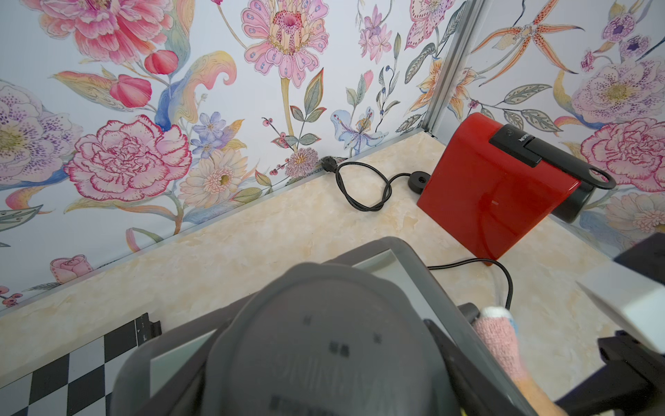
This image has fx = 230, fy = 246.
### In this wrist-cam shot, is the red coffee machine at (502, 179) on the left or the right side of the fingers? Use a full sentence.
The red coffee machine at (502, 179) is positioned to the gripper's right.

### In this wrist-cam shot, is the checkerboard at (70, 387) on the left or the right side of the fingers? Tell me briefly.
The checkerboard at (70, 387) is positioned to the gripper's left.

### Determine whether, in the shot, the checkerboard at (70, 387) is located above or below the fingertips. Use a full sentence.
The checkerboard at (70, 387) appears below the fingertips in the shot.

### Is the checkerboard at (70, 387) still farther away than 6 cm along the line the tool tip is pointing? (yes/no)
Yes.

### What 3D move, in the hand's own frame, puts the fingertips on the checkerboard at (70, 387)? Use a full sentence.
Shift 0.305 m to the left, 0.218 m down and 0.090 m forward.

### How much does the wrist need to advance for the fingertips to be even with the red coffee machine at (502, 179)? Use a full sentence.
Ignoring sideways offset, the red coffee machine at (502, 179) is ahead of the fingertips along the tool axis by 0.286 m.

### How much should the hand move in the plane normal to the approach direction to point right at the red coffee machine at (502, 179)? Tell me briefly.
You'd move 0.278 m to the right and 0.050 m down.

